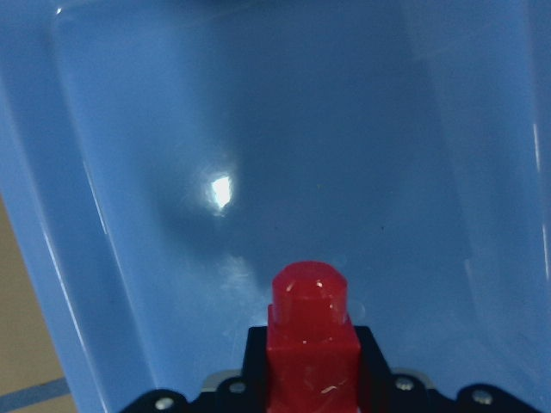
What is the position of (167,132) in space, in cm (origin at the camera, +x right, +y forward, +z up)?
(-5.1, 18.6, 3.5)

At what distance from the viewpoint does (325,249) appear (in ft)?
0.661

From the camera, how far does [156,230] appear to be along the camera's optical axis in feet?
0.638

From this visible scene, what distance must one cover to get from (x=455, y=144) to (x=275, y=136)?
0.088 metres

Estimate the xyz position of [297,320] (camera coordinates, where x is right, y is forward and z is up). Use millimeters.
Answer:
(6, 129, -36)

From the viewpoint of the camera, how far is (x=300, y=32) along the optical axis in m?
0.182

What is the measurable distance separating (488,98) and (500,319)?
11.7 centimetres

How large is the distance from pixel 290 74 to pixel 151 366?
16.2cm

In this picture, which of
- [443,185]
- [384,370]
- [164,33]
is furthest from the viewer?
[443,185]

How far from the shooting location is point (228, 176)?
19.2cm

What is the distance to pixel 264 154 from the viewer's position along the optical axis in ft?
0.626

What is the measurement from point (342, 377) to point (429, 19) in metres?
0.160

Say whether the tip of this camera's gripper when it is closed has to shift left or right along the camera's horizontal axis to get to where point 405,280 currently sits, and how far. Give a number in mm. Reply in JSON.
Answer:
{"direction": "right", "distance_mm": 54}

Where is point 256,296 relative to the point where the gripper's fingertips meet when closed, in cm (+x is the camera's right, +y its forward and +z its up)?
(-2.3, 4.4, 1.2)

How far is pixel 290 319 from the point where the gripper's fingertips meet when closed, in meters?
0.038

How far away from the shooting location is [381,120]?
0.191 metres

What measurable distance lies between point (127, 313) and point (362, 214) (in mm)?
127

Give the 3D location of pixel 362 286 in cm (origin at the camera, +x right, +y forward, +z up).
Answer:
(4.4, 20.7, -4.1)

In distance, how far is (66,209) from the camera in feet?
0.578

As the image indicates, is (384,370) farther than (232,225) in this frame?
No

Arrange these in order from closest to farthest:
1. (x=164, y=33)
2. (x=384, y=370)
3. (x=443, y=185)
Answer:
(x=384, y=370), (x=164, y=33), (x=443, y=185)

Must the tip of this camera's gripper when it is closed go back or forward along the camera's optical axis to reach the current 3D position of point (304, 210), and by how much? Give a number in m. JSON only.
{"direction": "forward", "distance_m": 0.037}

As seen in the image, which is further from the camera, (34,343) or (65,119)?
(34,343)

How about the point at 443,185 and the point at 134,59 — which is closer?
the point at 134,59

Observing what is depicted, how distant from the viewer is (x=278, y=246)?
200mm

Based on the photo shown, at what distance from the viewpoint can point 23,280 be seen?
0.194 metres

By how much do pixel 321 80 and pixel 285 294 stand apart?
10.5 cm
